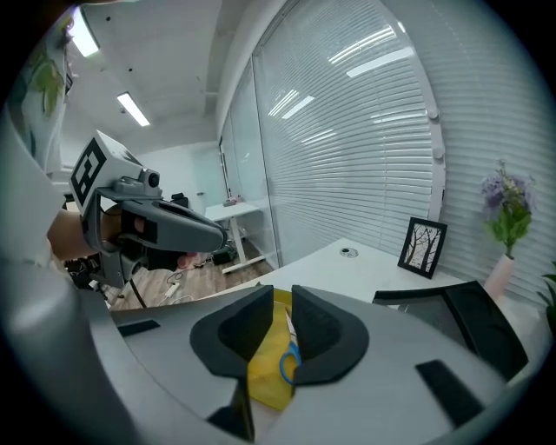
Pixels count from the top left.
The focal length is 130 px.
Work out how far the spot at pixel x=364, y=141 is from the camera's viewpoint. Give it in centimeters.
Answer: ~39 centimeters
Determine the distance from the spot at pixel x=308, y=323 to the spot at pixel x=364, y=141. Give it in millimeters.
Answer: ~561 millimeters
